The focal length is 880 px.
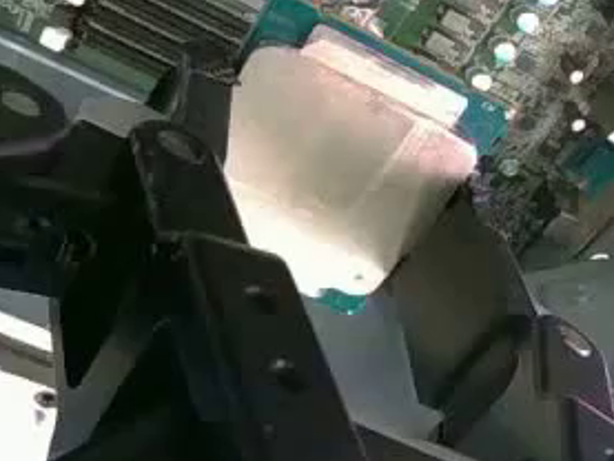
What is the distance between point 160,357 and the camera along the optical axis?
0.089 metres

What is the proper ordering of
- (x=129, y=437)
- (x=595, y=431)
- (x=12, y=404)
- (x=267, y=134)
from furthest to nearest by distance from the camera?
(x=12, y=404)
(x=267, y=134)
(x=595, y=431)
(x=129, y=437)

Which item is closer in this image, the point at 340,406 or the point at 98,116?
the point at 340,406

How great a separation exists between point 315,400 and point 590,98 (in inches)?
11.99

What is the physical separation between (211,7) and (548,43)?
129mm

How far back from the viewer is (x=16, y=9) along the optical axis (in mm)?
326

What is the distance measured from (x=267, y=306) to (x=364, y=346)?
0.231 metres

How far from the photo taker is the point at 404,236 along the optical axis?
15.5 cm

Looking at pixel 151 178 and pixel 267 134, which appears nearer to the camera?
pixel 151 178

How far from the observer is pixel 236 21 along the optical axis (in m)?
0.328

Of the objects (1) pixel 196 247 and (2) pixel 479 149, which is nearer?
(1) pixel 196 247

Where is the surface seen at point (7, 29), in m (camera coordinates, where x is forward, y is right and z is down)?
(0.331, -0.115, -0.077)

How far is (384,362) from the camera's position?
0.314m

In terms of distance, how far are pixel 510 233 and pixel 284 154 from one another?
0.266m

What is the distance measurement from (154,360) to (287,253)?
6.9cm

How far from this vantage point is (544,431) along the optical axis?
0.099 meters

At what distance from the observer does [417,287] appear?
15.0cm

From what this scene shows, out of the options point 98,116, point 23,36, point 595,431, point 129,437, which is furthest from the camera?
point 23,36

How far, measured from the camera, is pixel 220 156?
0.401ft

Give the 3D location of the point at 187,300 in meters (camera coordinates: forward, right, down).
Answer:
(0.084, -0.012, 0.007)

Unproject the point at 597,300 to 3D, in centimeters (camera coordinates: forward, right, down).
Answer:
(32.4, 10.5, 2.5)

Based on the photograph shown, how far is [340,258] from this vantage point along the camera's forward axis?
0.158 m

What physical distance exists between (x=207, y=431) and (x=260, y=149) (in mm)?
75
